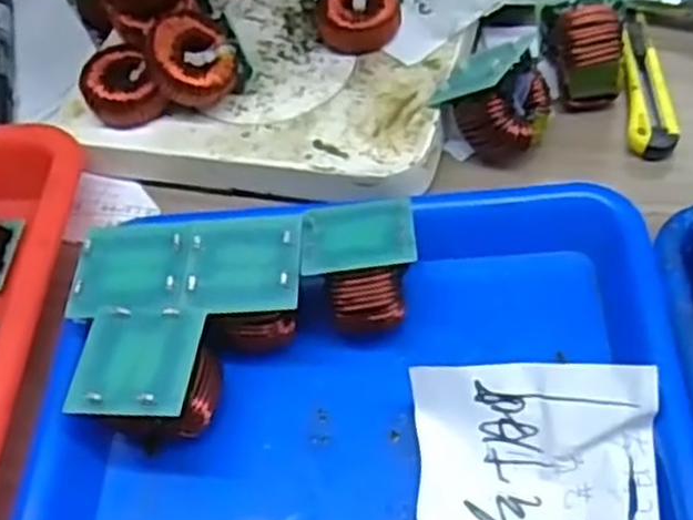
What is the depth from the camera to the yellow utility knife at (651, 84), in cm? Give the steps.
Edge pixels: (639, 11), (649, 160)
Real span parallel to the image plane: about 8.1 cm
Apparent span = sqrt((649 - 639)^2 + (160 - 11)^2) = 149 px
Focal length: about 830 px
Distance = focal length * real span / apparent span = 830 * 8.1 / 149 = 45.1 cm
